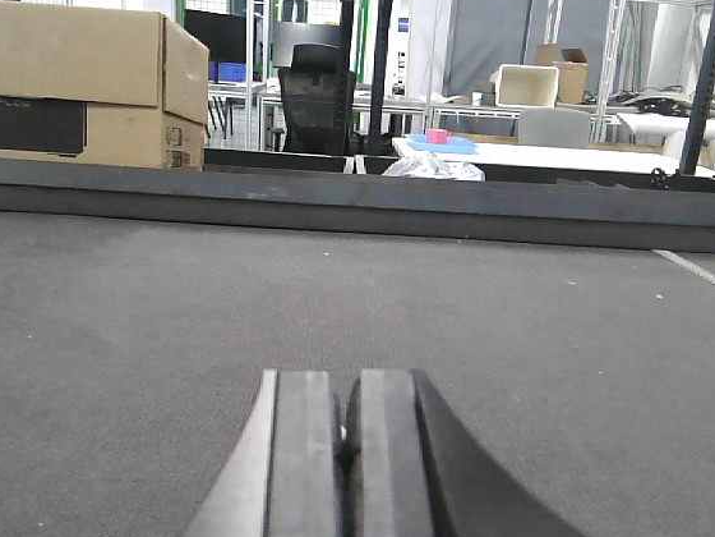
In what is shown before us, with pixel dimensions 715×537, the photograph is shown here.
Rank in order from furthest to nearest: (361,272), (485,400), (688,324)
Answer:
(361,272)
(688,324)
(485,400)

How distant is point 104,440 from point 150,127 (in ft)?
1.984

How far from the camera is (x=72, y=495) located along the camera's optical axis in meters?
0.358

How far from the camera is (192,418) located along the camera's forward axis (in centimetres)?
43.5

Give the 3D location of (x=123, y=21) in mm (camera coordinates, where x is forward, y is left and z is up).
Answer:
(861, 325, 343)

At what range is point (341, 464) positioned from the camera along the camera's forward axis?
9.3cm

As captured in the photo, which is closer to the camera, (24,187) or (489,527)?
(489,527)

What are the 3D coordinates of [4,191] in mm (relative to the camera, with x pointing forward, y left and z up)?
(900, 508, 112)

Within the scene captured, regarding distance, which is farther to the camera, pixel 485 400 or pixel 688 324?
pixel 688 324

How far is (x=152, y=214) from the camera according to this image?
2.985ft

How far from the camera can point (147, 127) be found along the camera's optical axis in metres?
0.904

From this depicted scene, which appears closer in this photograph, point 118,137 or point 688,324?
point 688,324

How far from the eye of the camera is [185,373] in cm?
49.1

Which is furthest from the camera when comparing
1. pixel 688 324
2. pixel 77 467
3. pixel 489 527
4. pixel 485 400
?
pixel 688 324

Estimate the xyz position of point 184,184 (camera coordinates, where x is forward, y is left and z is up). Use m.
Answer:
(0.887, 0.245, 0.119)

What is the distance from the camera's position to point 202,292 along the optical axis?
2.136 ft

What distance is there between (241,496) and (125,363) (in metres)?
0.449

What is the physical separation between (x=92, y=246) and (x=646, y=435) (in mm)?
642

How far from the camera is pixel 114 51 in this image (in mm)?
867

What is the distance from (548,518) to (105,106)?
3.055 ft

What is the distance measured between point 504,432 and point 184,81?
0.776 m

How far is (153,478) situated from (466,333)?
315 millimetres

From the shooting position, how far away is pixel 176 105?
3.157ft
